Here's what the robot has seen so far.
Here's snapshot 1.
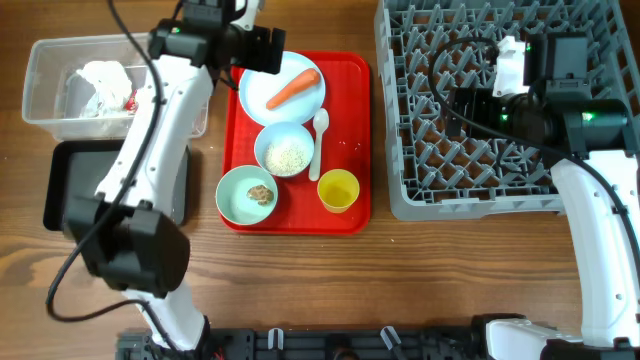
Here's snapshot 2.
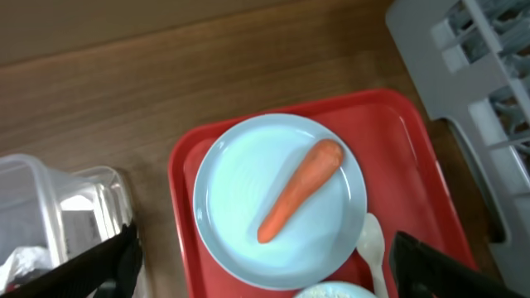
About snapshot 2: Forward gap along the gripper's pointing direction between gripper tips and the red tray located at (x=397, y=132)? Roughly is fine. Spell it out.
Nine inches.
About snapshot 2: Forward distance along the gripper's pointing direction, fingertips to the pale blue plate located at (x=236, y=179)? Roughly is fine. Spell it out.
Seven inches.
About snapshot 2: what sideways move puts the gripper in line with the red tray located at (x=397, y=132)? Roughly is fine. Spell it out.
Six inches to the right.
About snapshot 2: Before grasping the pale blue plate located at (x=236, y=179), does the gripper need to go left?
Yep.
